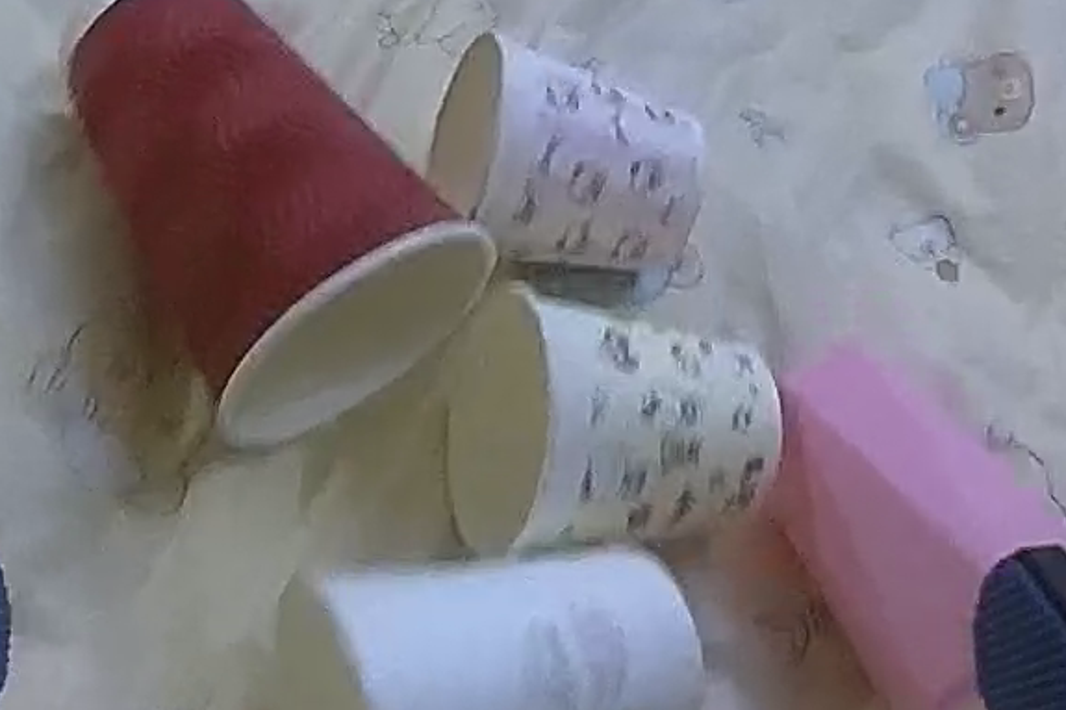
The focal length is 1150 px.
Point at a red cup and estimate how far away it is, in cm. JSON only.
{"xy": [290, 243], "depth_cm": 27.2}
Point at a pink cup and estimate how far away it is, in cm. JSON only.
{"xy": [898, 510], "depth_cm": 26.6}
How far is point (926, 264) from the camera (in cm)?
38.2
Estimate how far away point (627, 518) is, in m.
0.271
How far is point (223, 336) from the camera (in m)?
0.276
